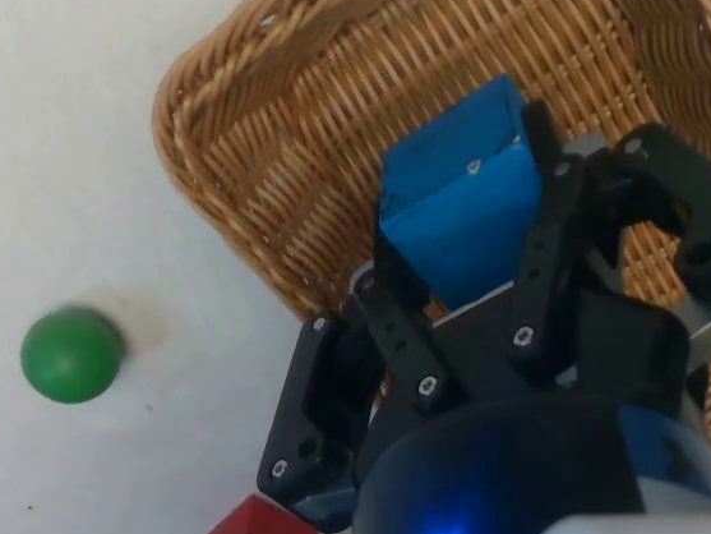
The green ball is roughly 4.3 centimeters across.
